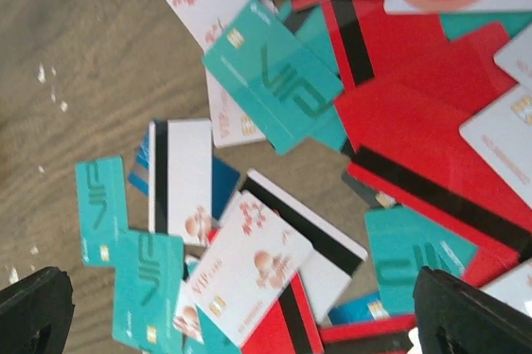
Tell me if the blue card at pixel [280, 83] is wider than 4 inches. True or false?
False
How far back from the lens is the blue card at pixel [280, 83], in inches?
Seen from the camera, the blue card at pixel [280, 83] lies at a depth of 8.9 inches.
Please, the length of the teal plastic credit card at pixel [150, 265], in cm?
Judging from the image, the teal plastic credit card at pixel [150, 265] is about 8.9 centimeters long.
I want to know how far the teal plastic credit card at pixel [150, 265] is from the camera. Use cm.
The teal plastic credit card at pixel [150, 265] is at a depth of 27.2 centimeters.
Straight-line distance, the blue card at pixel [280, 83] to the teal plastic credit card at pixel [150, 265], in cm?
The 3D distance between the blue card at pixel [280, 83] and the teal plastic credit card at pixel [150, 265] comes to 16.1 centimeters.
